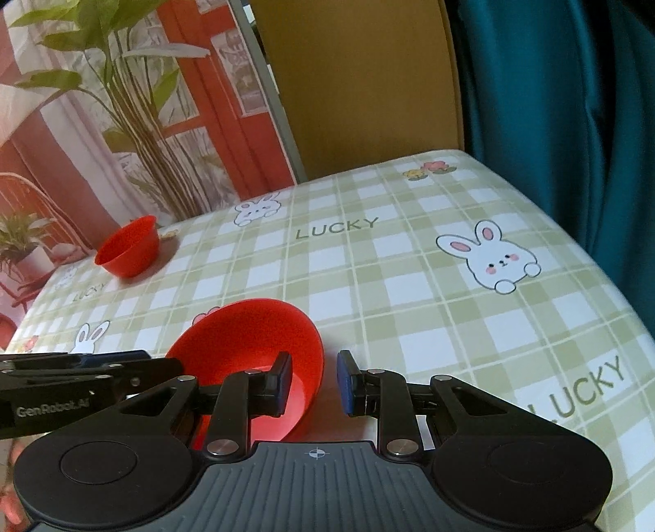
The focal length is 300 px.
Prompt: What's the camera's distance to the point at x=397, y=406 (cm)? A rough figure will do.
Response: approx. 7 cm

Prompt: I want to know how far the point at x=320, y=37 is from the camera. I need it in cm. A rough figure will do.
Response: approx. 35 cm

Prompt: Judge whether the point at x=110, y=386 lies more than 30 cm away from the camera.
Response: no

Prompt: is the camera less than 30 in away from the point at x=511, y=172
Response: yes

